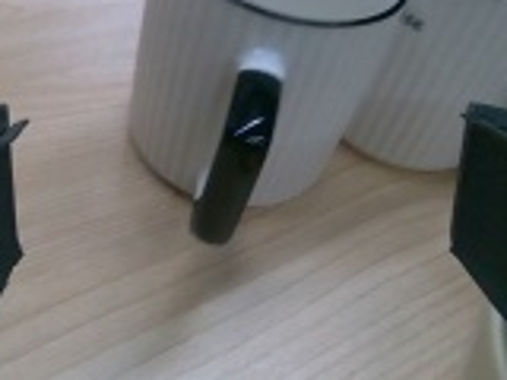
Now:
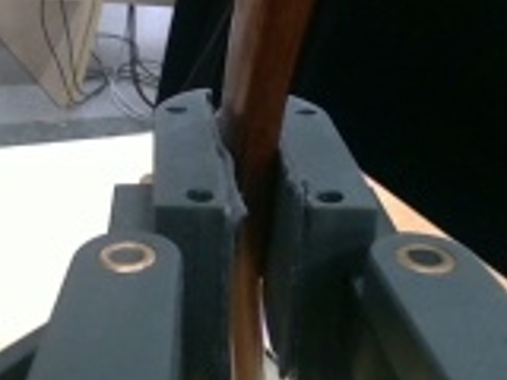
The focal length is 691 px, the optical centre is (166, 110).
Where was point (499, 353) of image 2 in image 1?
on the gripper
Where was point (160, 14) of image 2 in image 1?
out of view
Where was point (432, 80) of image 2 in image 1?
out of view
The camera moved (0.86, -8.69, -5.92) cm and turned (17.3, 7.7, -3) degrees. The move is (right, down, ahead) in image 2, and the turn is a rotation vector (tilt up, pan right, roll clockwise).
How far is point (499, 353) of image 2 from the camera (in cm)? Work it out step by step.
Same point in image 1: it moves with the camera, so can't triangulate
Depth by eye ≈ 5.8 cm
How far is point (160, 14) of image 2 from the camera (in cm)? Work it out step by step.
Same point in image 1: out of view, so can't triangulate
Depth by eye ≈ 219.6 cm
